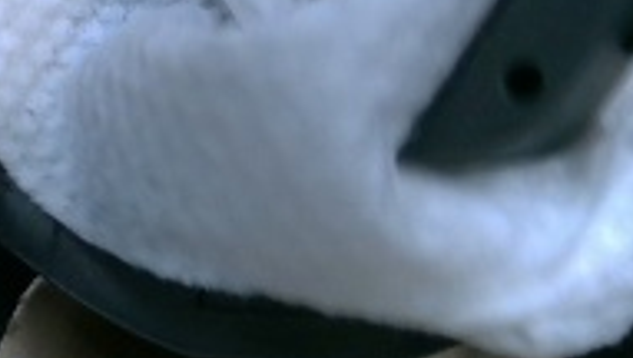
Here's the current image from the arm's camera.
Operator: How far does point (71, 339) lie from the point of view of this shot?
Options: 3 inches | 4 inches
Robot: 4 inches
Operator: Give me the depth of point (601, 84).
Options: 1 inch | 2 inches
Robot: 2 inches
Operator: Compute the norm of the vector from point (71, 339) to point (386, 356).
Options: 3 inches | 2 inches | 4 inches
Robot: 2 inches
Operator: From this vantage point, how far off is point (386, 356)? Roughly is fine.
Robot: 3 inches.
